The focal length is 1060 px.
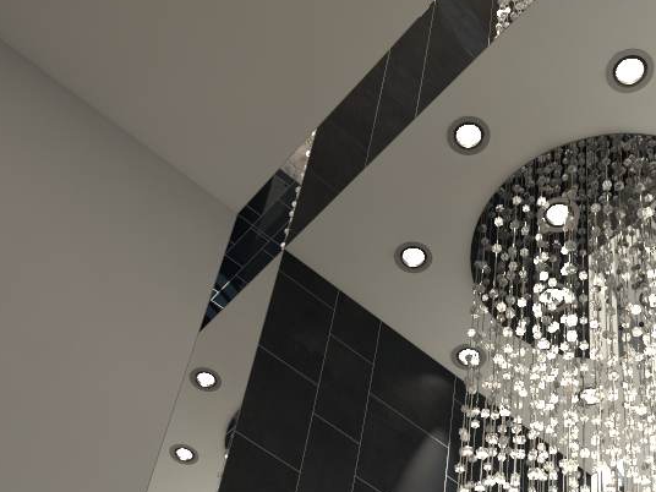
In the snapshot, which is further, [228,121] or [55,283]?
[228,121]

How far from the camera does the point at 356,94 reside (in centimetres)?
499

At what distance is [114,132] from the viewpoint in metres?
5.21

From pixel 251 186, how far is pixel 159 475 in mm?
1734

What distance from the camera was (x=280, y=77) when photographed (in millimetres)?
4996

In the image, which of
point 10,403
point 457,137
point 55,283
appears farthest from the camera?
point 457,137

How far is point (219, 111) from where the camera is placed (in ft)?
16.9

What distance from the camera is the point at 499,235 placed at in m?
5.31

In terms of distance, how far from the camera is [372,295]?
565 cm

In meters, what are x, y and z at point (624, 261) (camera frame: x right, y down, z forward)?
(1.19, 0.07, 4.42)

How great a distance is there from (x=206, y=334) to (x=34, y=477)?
125cm

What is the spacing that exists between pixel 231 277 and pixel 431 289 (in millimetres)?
1083

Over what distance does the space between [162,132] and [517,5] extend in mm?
1699

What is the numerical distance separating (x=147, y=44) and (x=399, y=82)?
1.12 meters

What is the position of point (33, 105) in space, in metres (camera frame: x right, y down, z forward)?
(-1.31, -0.60, 4.95)

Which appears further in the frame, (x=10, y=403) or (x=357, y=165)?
(x=357, y=165)

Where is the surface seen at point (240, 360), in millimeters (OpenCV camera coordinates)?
(-397, 510, 4824)

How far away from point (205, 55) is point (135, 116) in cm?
48

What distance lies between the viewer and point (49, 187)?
15.4 ft

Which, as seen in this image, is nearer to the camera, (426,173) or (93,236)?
(93,236)

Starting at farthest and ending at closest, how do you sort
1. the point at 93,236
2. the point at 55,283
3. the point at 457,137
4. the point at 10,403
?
the point at 457,137 → the point at 93,236 → the point at 55,283 → the point at 10,403

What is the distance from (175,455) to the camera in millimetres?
4222

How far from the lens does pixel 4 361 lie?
3963 mm
